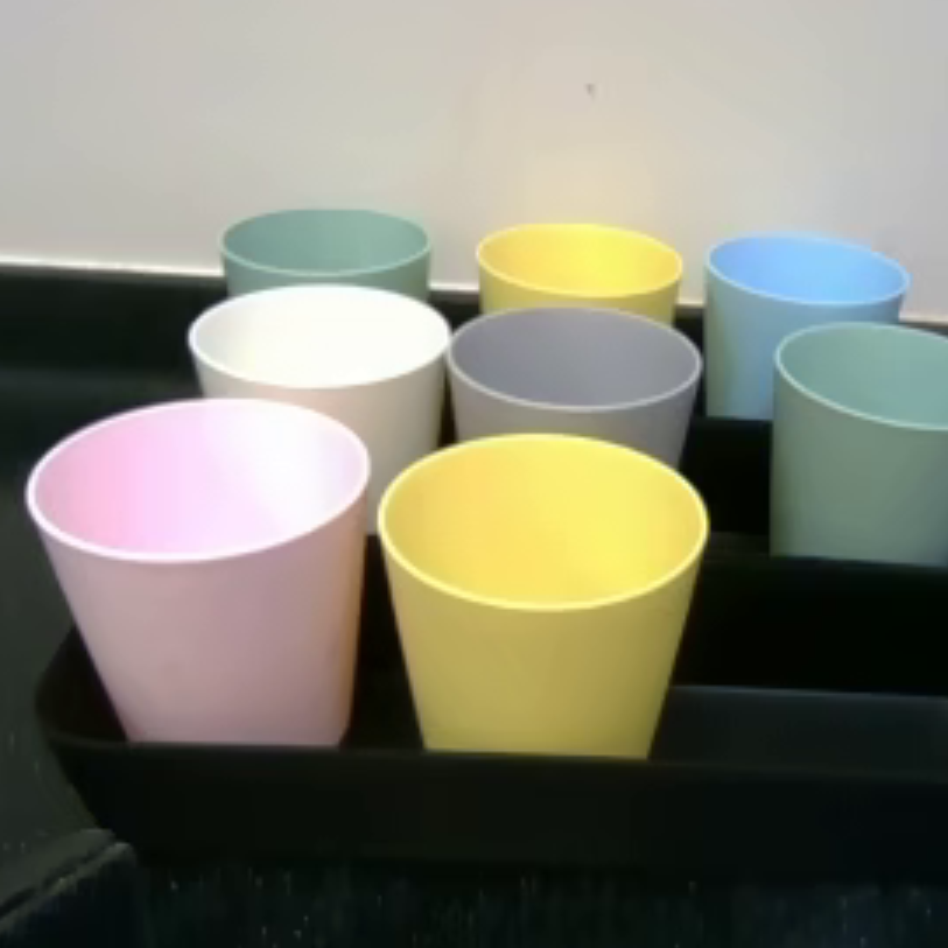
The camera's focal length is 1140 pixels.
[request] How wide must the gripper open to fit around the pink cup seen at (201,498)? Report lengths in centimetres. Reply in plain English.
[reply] The width across the pink cup seen at (201,498) works out to 6.8 centimeters.
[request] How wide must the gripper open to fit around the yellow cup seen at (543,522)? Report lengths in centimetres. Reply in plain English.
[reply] The width across the yellow cup seen at (543,522) works out to 6.7 centimeters.
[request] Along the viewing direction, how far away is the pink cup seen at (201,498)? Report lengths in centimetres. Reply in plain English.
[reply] The camera is separated from the pink cup seen at (201,498) by 29.7 centimeters.
